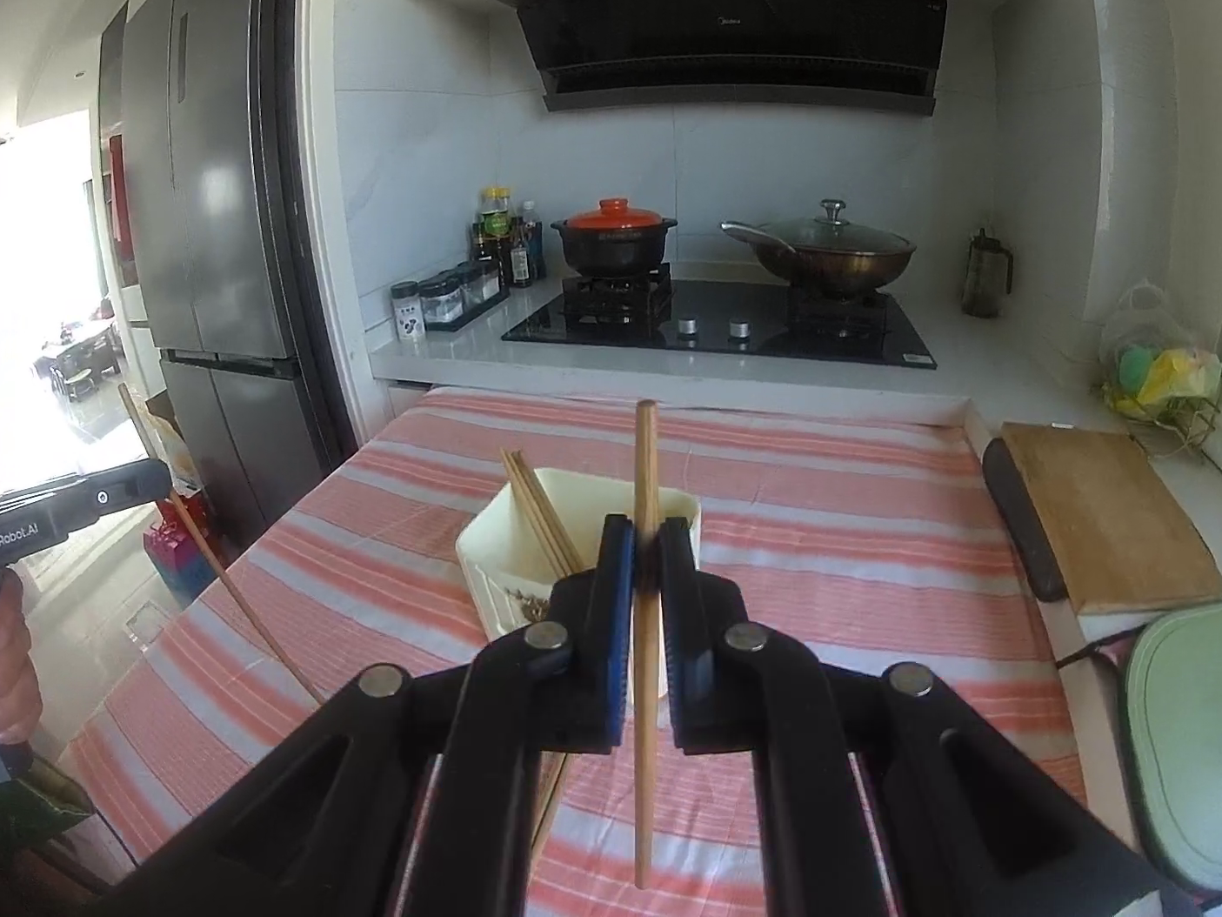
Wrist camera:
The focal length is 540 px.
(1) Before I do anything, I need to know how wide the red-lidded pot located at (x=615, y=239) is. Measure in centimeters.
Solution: I'd put it at 20 cm.
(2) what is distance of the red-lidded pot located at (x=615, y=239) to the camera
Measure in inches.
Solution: Maybe 38 in.
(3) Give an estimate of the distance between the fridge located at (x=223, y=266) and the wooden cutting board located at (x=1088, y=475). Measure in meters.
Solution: ~1.53 m
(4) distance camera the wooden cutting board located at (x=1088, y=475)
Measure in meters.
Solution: Close to 0.44 m.
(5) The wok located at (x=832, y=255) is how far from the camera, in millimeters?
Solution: 816 mm or so.
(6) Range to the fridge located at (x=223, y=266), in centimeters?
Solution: Estimated at 88 cm.
